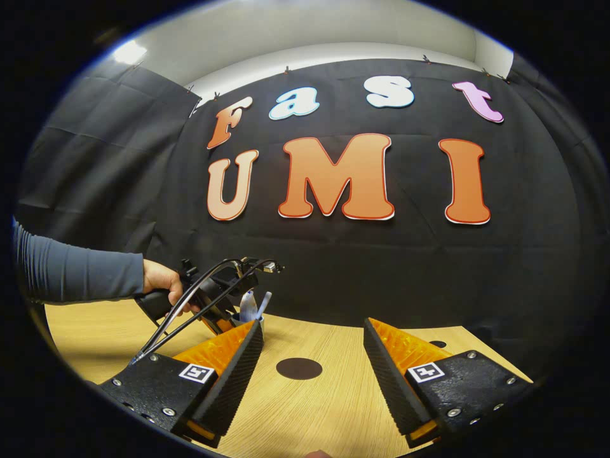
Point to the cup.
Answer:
[260,324]

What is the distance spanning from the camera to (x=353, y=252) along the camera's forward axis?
0.565 metres

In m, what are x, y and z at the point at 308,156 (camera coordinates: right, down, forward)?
(0.010, -0.268, 0.622)

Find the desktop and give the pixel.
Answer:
[322, 407]

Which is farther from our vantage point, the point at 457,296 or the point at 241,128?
the point at 241,128

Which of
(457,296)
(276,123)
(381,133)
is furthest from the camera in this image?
(276,123)

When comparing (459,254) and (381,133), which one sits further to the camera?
(381,133)

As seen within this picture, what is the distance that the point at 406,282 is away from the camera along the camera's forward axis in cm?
50.9

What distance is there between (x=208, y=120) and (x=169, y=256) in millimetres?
839

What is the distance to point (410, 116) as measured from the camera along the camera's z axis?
0.509 metres

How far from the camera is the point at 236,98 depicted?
83.9cm

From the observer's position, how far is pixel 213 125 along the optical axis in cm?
87.0

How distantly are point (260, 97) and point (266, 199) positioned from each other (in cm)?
62.2

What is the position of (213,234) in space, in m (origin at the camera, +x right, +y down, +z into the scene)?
(-0.375, 0.023, 0.769)

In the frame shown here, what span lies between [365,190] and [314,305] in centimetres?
42.9

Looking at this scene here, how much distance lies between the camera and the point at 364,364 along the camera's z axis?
1.162ft

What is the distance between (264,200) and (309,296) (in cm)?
39.1

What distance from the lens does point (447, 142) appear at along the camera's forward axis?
46.0cm

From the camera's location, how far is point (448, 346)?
35.7cm
